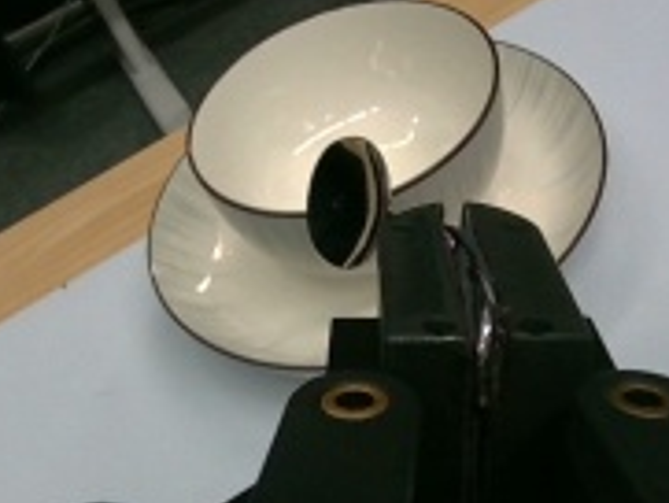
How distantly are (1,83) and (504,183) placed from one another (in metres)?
1.50

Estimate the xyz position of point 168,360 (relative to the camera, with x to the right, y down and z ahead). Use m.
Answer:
(-0.066, 0.043, 0.323)

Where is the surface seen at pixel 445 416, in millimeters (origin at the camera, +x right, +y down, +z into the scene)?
(12, 17, 83)

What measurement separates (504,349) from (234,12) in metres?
1.78

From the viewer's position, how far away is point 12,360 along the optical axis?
0.35 m

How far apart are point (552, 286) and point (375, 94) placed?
24.4 cm

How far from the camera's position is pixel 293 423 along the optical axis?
0.234 feet

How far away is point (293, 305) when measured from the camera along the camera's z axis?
0.31 meters

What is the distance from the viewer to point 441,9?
11.58 inches

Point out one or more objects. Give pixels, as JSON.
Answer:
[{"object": "dark spoon", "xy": [349, 205]}]

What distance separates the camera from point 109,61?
1.81 metres

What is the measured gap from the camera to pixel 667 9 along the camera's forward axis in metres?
0.37

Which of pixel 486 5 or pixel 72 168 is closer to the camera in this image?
pixel 486 5

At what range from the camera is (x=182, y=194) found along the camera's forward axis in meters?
0.34

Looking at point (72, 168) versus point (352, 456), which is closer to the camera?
point (352, 456)

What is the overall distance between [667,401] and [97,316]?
0.31m

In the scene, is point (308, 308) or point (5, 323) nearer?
point (308, 308)

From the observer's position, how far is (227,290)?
313 millimetres
